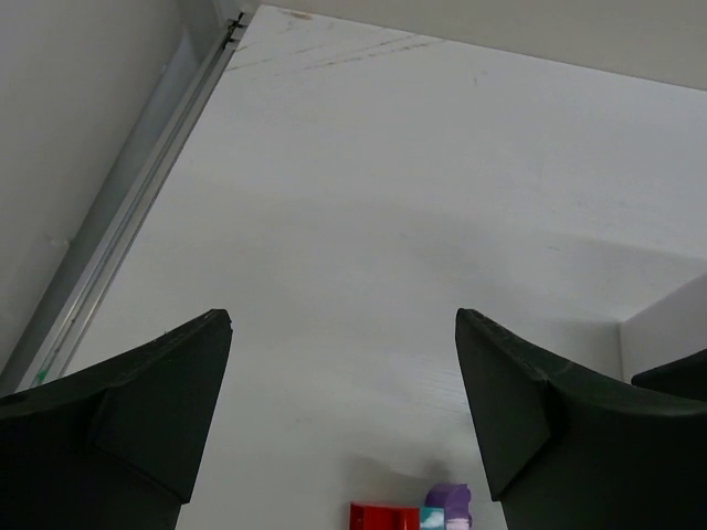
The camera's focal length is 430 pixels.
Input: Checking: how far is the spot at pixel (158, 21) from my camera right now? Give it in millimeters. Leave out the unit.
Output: 538
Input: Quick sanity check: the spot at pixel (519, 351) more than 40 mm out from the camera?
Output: Yes
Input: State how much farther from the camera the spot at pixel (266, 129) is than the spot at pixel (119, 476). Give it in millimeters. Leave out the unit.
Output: 389
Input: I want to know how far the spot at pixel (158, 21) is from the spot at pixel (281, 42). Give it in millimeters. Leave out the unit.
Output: 159
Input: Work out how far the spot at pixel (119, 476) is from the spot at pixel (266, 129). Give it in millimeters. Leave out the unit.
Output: 438
